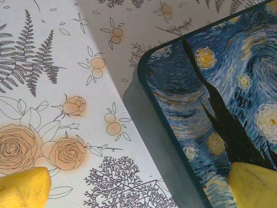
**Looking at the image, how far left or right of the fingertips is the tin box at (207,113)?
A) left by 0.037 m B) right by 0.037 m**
B

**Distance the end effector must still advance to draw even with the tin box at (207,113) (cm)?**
1.6 cm.

